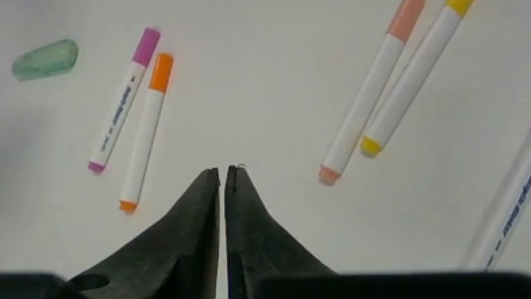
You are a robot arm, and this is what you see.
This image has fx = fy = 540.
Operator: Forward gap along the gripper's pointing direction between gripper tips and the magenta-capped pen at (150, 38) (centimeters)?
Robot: 23.7 centimeters
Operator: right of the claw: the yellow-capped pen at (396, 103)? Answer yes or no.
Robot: Yes
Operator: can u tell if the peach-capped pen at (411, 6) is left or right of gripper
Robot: Right
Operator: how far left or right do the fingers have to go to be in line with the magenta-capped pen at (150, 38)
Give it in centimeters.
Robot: Left by 6.6 centimeters
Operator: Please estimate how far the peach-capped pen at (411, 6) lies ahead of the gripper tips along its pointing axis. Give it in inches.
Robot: 6.5 inches
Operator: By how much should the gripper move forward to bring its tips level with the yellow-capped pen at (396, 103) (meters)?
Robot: 0.113 meters
